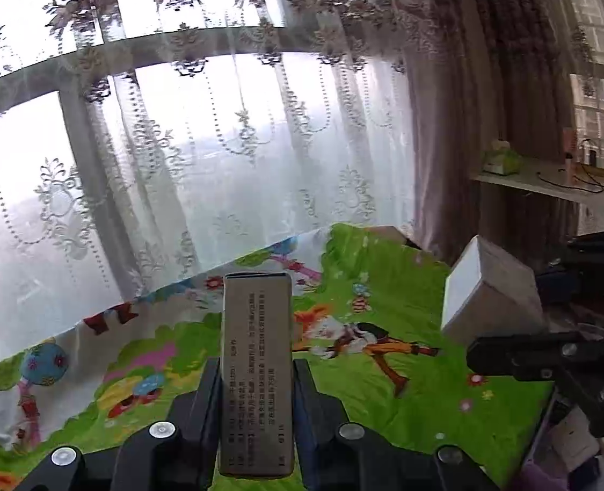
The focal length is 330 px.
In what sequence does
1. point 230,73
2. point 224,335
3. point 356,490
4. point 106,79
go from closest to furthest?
point 356,490
point 224,335
point 106,79
point 230,73

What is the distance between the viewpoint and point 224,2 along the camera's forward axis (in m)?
0.602

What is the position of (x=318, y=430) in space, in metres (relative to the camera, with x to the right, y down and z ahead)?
(0.006, 0.048, 0.077)

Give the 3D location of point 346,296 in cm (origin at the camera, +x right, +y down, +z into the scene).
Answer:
(8.2, 9.0, 59.2)

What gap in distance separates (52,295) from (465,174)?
1218mm

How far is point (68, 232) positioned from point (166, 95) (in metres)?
0.338

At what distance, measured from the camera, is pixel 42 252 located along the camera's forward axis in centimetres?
48.9

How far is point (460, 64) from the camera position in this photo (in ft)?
2.930

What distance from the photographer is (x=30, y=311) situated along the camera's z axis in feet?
1.599

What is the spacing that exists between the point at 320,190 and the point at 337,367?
0.562 metres

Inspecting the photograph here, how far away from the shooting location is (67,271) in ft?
1.773

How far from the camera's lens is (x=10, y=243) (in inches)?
17.06

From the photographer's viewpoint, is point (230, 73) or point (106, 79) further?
point (230, 73)

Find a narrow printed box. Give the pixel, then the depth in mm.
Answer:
(256, 374), 100 mm

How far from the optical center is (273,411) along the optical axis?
9.4 cm

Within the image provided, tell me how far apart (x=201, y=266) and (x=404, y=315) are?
0.429 meters

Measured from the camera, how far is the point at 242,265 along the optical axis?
0.697m

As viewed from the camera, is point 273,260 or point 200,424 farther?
point 273,260
